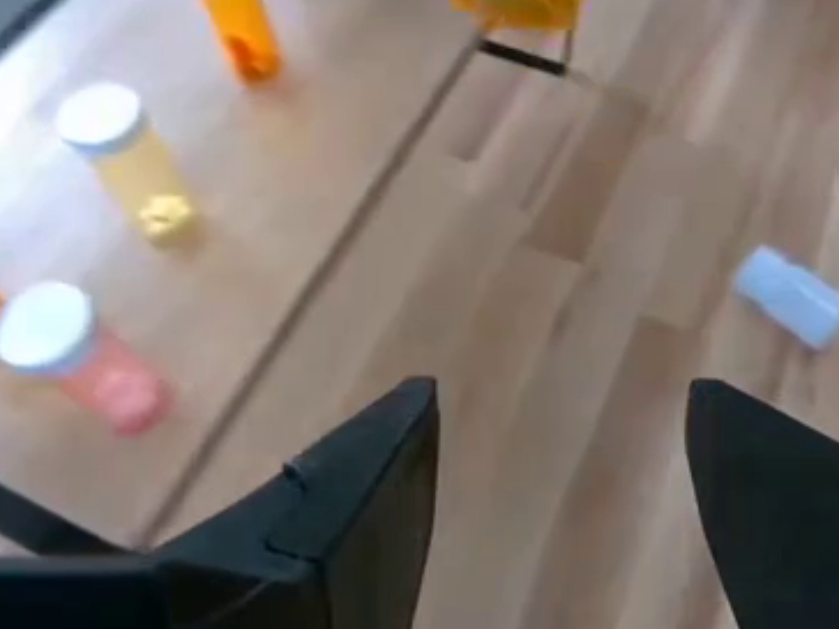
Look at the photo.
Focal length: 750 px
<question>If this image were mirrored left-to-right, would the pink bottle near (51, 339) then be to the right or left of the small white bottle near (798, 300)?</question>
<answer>right</answer>
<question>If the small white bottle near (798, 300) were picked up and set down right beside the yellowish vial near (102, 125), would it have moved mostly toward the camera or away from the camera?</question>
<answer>toward the camera</answer>
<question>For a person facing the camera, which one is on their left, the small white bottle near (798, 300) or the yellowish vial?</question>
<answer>the small white bottle</answer>
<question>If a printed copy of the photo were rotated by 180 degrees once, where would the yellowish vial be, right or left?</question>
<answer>right</answer>
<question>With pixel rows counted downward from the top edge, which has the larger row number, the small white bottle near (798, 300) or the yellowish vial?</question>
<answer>the small white bottle</answer>
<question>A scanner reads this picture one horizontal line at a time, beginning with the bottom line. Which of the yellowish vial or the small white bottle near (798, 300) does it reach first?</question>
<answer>the small white bottle</answer>
